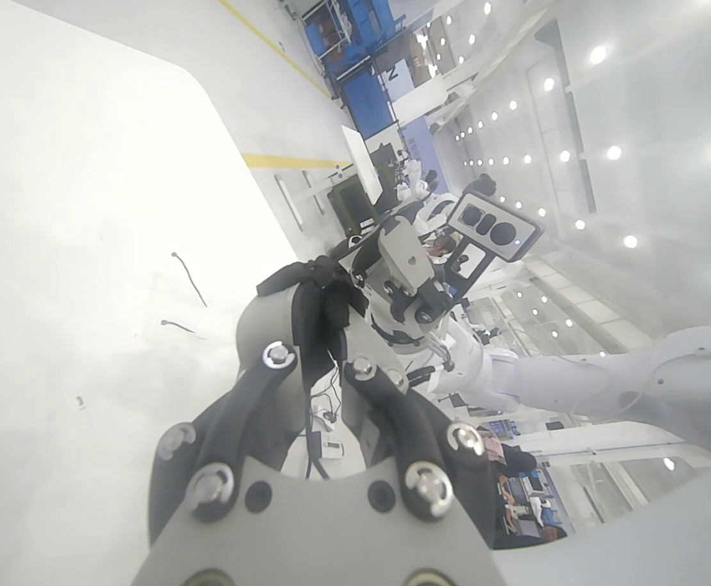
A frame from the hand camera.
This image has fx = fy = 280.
Input: I want to know how far point (657, 306) is from the camera.
Output: approx. 4.42 m
Input: I want to know how far point (45, 102) is from the camera.
Output: approx. 0.28 m
Input: I want to know how far point (448, 109) is from the camera.
Output: approx. 6.18 m
Input: I want to know how far point (638, 468) is from the camera.
Output: approx. 4.20 m
Input: I want to know how far point (544, 97) is from the camera.
Output: approx. 5.18 m
Input: I want to know how far point (92, 484) is from the camera.
Output: approx. 0.22 m
